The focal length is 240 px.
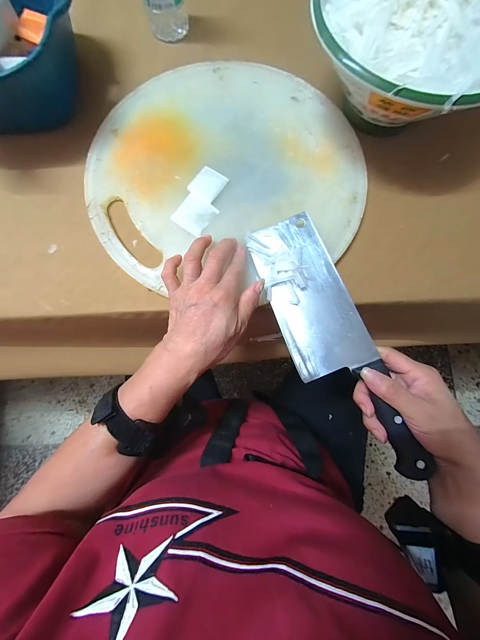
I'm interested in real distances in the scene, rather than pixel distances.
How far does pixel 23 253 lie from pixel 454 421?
0.48 meters

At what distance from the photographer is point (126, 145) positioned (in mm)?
312

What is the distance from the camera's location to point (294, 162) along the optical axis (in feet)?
1.02

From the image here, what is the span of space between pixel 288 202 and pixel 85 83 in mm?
331

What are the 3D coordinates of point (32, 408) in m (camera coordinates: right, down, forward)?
(-0.809, 0.345, 0.945)

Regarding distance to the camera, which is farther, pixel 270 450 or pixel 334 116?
pixel 334 116

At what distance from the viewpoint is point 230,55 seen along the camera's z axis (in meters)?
0.38

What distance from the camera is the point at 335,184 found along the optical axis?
0.996 ft

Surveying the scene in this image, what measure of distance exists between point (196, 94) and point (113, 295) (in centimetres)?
29.4

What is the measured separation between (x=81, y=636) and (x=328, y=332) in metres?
0.27

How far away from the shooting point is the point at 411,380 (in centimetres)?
22.9

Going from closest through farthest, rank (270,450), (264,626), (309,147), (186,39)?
(264,626), (270,450), (309,147), (186,39)

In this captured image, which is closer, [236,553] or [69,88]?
[236,553]

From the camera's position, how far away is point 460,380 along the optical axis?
99.8 cm

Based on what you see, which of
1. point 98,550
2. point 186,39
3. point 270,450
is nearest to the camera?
point 98,550

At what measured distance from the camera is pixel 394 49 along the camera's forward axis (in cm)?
22.6

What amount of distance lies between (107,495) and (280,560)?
152 millimetres

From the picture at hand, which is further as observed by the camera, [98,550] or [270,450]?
[270,450]

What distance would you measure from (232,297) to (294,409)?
26.2 cm

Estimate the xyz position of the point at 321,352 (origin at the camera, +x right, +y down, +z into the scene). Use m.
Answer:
(0.088, 0.035, 0.260)

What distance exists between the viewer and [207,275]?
0.799ft

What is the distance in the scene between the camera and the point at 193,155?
0.31 meters

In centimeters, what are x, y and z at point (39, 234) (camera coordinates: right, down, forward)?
(-25.0, -10.7, 30.2)
